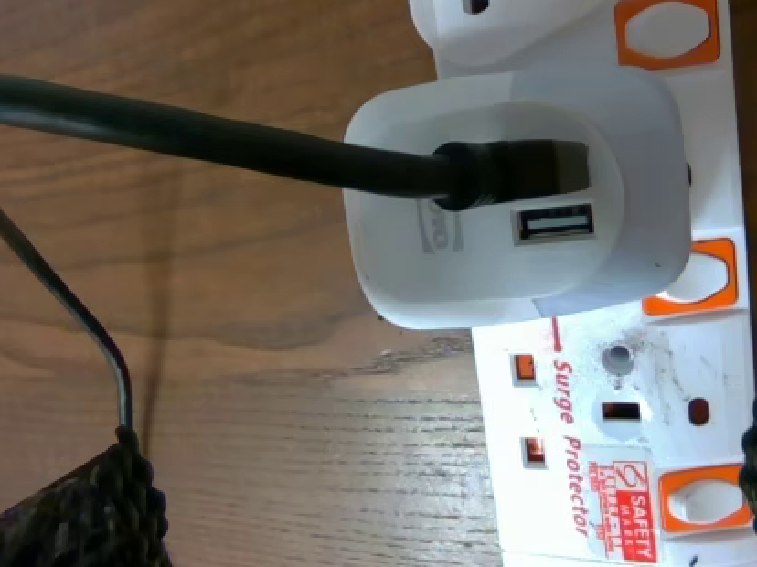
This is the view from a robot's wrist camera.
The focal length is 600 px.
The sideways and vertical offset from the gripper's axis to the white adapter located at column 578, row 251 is 1 inch right and 1 inch up.
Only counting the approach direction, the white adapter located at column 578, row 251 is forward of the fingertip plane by 1 inch.
